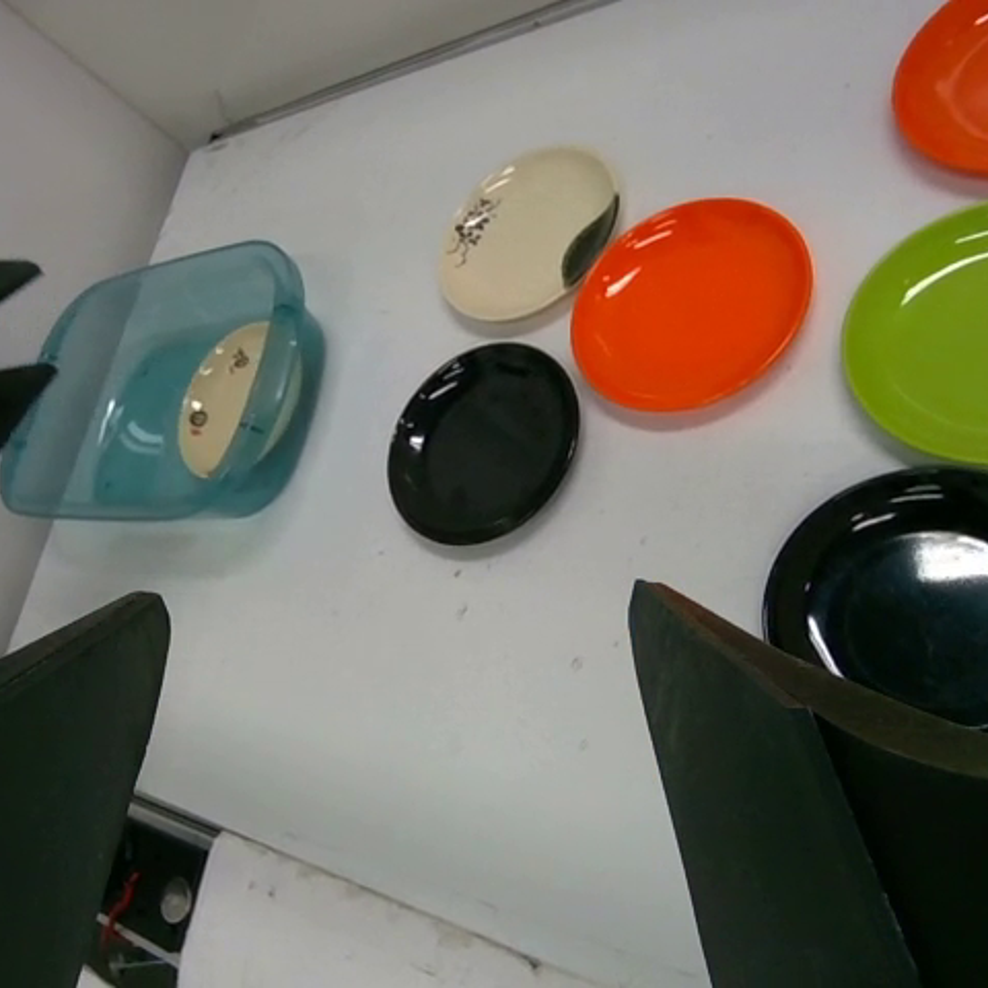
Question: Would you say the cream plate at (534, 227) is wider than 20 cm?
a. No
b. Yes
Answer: a

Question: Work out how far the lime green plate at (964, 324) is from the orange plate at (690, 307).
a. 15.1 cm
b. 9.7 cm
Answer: a

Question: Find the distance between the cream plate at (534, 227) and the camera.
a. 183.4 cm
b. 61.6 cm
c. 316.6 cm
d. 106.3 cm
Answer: b

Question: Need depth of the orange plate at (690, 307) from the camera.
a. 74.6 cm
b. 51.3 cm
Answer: b

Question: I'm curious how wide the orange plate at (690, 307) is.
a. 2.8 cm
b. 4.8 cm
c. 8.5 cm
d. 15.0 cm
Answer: d

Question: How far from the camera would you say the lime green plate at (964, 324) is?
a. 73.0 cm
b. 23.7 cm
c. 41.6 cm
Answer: c

